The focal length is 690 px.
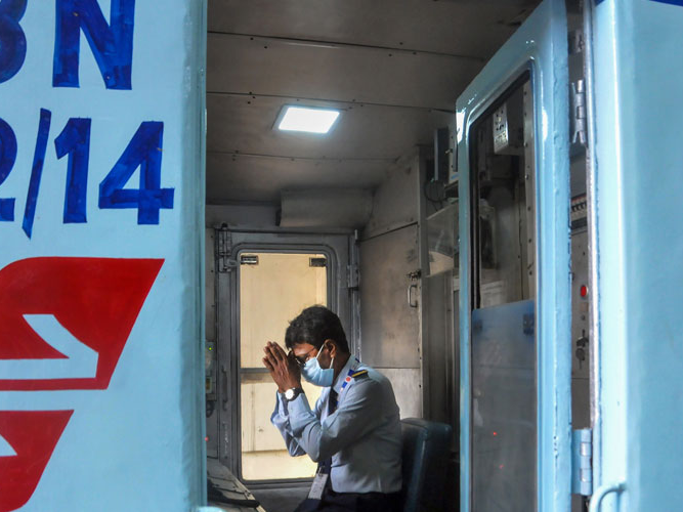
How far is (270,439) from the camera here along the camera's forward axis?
6.41 metres

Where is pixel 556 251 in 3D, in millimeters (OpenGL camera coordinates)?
(507, 11, -1643)

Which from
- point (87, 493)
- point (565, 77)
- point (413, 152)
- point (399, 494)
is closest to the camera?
point (87, 493)

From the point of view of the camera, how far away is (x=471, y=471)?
7.23 feet

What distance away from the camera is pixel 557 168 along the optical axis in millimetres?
1643

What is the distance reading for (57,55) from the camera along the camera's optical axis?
1.30 meters

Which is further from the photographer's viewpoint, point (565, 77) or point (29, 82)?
point (565, 77)

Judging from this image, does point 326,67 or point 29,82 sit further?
point 326,67

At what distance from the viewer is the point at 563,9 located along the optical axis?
166cm

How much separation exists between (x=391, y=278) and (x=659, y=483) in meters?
3.59

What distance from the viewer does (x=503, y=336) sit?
6.63 feet

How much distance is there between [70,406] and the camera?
48.7 inches

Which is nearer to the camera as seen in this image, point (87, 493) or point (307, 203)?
point (87, 493)

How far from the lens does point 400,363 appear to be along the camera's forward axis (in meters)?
4.82

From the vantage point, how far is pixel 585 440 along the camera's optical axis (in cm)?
158

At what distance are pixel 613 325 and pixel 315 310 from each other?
7.98 ft

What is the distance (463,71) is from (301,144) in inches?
53.8

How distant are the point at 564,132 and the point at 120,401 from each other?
116 centimetres

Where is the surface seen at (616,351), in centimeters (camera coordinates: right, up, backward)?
(59, -20, -149)

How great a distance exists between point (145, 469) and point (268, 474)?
5.57m

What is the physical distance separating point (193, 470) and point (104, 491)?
0.53 feet

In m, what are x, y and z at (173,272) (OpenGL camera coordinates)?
(-0.32, -0.03, -1.29)

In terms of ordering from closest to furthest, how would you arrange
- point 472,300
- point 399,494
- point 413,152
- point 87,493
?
point 87,493 → point 472,300 → point 399,494 → point 413,152
